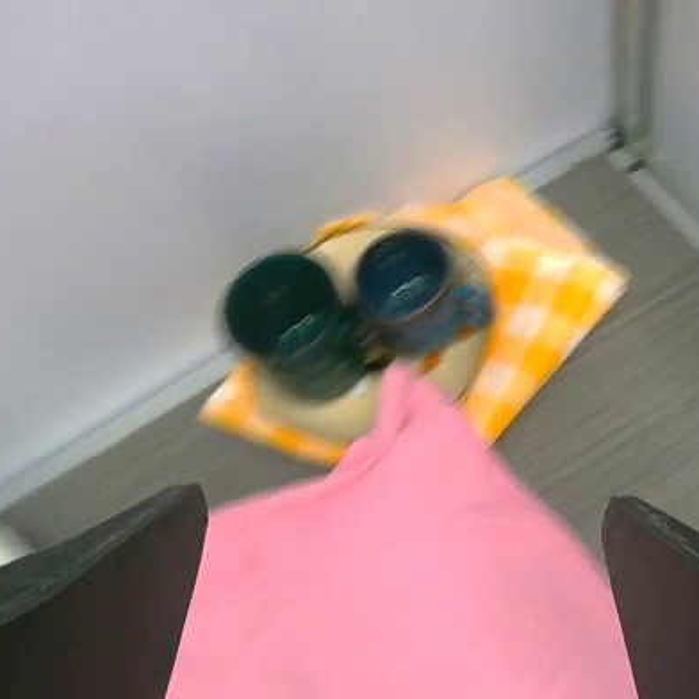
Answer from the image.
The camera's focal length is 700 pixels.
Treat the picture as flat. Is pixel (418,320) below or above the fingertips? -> In the picture, pixel (418,320) is above the fingertips.
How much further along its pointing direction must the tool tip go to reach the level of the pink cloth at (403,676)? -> Close to 9 cm.
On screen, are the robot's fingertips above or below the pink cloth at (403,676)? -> The robot's fingertips appear above the pink cloth at (403,676) in the frame.
